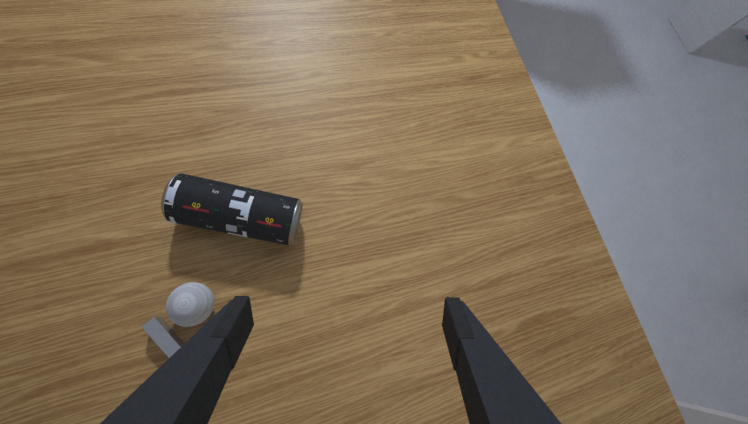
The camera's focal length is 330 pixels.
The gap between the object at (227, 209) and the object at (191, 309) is 5.5 cm.
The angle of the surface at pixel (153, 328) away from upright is 90 deg.
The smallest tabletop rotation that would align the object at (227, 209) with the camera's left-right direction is 9 deg.
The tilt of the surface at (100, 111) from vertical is 90 deg.
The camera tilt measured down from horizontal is 70 deg.
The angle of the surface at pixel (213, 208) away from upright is 70 deg.
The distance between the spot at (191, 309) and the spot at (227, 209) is 10.0 cm.
